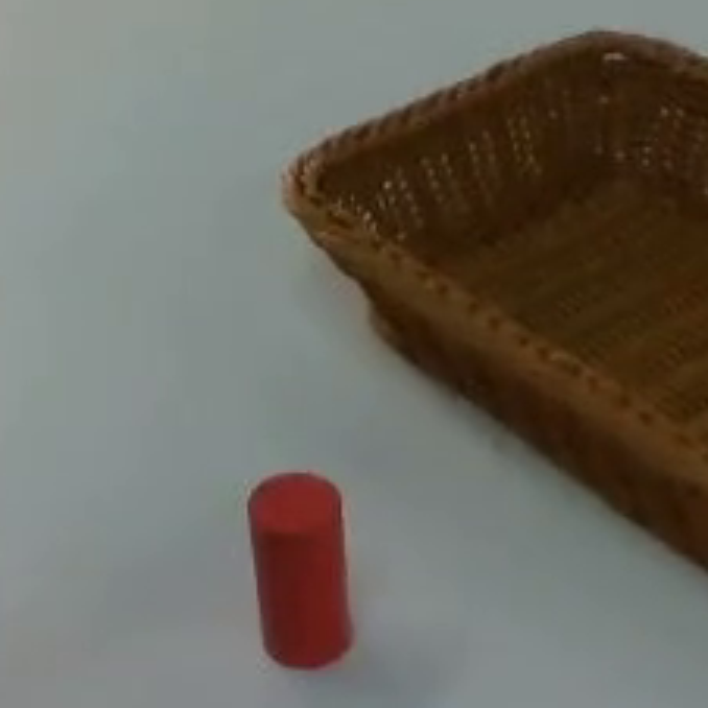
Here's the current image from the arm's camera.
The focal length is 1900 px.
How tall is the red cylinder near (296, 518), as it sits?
6.0 cm
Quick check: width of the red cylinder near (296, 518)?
2.7 cm
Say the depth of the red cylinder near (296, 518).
57.5 cm
